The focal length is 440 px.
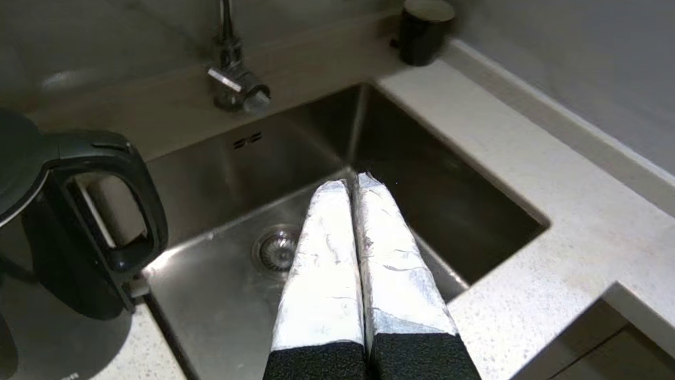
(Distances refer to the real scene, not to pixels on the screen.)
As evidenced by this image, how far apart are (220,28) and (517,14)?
1.526ft

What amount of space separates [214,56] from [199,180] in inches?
7.49

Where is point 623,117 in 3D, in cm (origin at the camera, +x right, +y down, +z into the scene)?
(41.3, -10.5, 67.1)

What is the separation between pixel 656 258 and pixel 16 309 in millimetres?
715

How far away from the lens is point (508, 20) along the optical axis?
29.43 inches

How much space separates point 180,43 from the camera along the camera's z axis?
0.636m

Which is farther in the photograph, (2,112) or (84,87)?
(84,87)

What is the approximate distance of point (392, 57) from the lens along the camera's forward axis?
0.853m

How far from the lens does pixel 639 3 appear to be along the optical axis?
0.603 m

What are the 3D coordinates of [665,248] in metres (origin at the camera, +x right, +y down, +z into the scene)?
(0.440, 0.080, 0.614)

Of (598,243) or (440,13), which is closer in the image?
(598,243)

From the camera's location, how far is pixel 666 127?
634mm

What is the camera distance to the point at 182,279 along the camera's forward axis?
720 mm

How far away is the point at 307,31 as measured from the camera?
78.4cm

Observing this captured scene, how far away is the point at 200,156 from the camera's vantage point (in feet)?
2.208

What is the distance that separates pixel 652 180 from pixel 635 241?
4.15 inches

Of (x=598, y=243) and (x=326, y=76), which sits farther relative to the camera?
(x=326, y=76)
